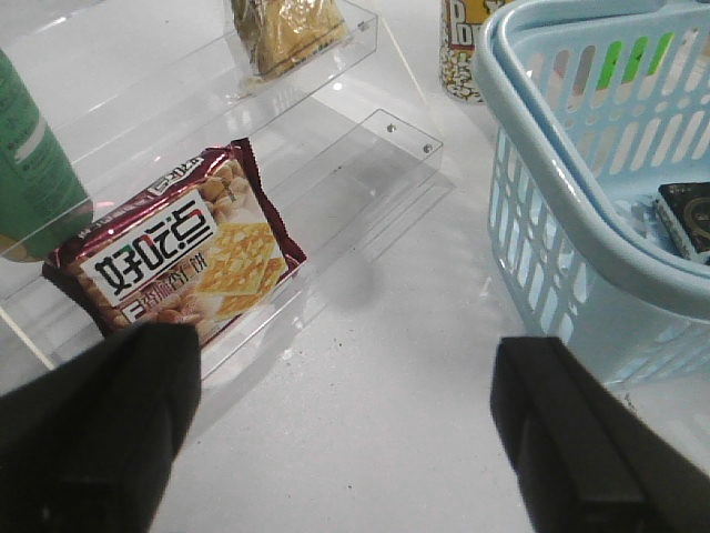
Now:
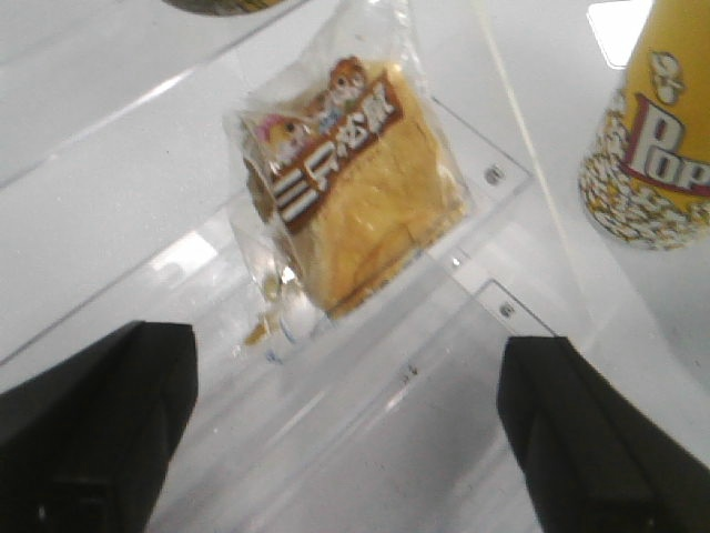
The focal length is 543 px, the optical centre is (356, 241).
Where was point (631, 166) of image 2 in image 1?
[452, 42]
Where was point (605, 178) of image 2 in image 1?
[445, 59]
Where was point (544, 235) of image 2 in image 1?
[418, 103]
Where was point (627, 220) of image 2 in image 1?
[461, 82]
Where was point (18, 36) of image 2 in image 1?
[73, 32]
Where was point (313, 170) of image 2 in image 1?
out of view
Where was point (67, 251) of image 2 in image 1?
[121, 133]
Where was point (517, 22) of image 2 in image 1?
[401, 1]
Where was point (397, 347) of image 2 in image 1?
[330, 161]
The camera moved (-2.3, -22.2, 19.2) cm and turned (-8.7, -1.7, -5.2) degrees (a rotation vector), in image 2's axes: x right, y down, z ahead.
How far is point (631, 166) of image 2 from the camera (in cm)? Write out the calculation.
Match in image 1: (452, 42)
Lens distortion: small
With the camera's turn undone = (452, 42) rotated by (8.7, 1.7, 5.2) degrees = (499, -48)
Parallax in y = -48 - 166 = -214 px
Pixels from centre = -48 - 241 = -289 px
Depth = (focal length × move down - pixels from centre × move ahead) / parallax = (543 × (-22.2) - (-289) × 19.2) / (-214) = (-12054.6 - (-5548.8)) / (-214) = -6505.8 / (-214) = 30.4 cm
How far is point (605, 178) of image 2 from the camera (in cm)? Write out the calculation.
Match in image 1: (445, 59)
Lens distortion: small
With the camera's turn undone = (445, 59) rotated by (8.7, 1.7, 5.2) degrees = (489, -29)
Parallax in y = -29 - 178 = -207 px
Pixels from centre = -29 - 241 = -270 px
Depth = (focal length × move down - pixels from centre × move ahead) / parallax = (543 × (-22.2) - (-270) × 19.2) / (-207) = (-12054.6 - (-5184)) / (-207) = -6870.6 / (-207) = 33.2 cm
